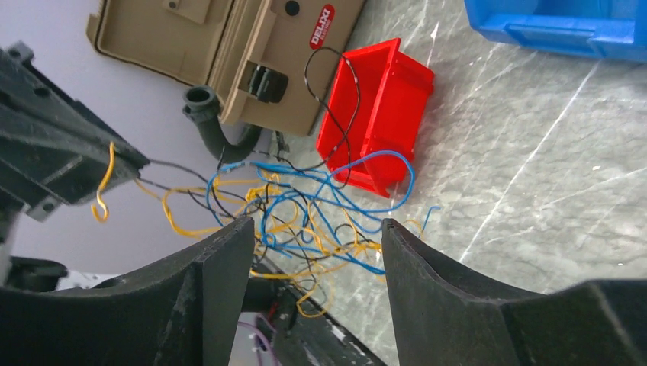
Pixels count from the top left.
[request] Which is farther from the spot the photo was taken from, the spot at (x=297, y=180) or the spot at (x=410, y=18)?
[reply] the spot at (x=297, y=180)
[request] Please tell me the depth of the spot at (x=581, y=264) as seen from the camera.
[reply] 249 millimetres
[request] Given the spot at (x=486, y=263) and the spot at (x=430, y=342), return the one farther from the camera.
[reply] the spot at (x=486, y=263)
[request] What's the range from the camera to the spot at (x=595, y=140)?
[reply] 259 millimetres
[request] distance camera the spot at (x=94, y=57)
[reply] 687 millimetres
